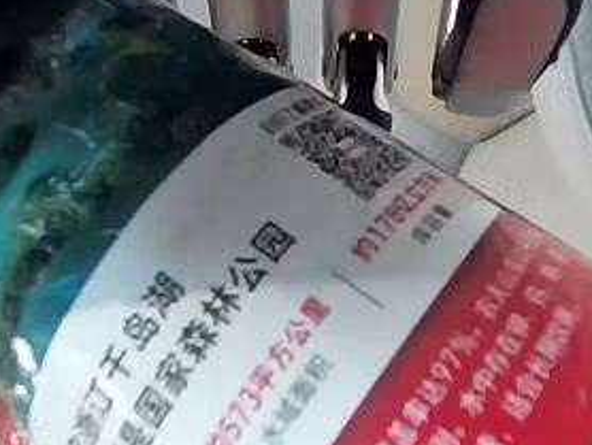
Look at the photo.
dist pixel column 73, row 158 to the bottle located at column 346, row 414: 0.043 m.
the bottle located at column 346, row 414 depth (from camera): 0.064 m.
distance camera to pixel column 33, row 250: 0.075 m.
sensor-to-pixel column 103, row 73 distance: 0.079 m.
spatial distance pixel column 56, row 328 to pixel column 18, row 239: 0.012 m.
